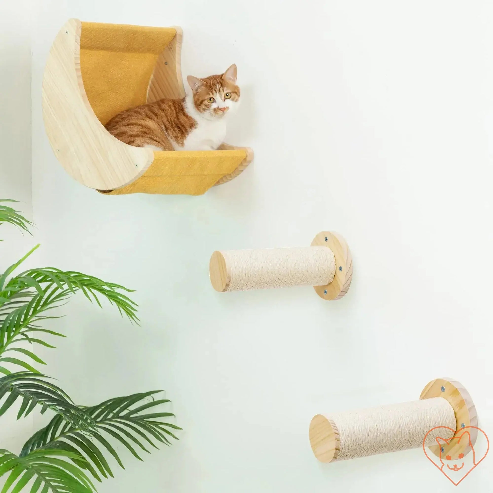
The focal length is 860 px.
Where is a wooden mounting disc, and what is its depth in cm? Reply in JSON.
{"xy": [460, 410], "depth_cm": 142.9}
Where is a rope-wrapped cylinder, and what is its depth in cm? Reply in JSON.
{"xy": [392, 425], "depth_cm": 136.9}
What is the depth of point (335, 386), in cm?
168.3
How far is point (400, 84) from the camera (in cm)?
152.3
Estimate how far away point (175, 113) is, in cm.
184.6
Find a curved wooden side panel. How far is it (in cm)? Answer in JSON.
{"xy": [82, 122], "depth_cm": 169.5}
